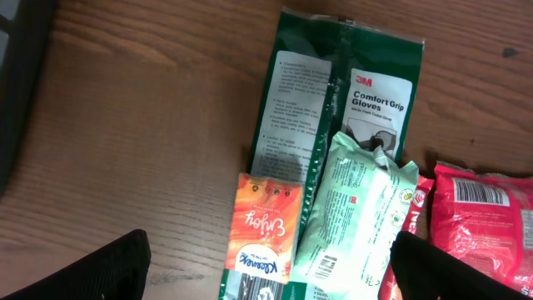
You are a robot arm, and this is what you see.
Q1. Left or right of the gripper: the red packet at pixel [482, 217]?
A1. Right.

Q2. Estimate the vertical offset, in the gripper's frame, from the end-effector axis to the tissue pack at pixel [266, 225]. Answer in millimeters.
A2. Down by 66 millimeters.

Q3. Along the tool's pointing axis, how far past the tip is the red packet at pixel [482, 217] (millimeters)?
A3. 100 millimeters.

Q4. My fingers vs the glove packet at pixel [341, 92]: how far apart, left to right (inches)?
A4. Right by 2.6 inches.

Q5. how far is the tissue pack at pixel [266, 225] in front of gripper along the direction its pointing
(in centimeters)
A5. 8.5 centimeters.

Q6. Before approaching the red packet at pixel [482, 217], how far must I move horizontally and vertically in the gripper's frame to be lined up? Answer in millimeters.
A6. Right by 173 millimeters; down by 71 millimeters.

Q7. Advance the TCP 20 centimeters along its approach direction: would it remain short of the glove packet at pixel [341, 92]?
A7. No.

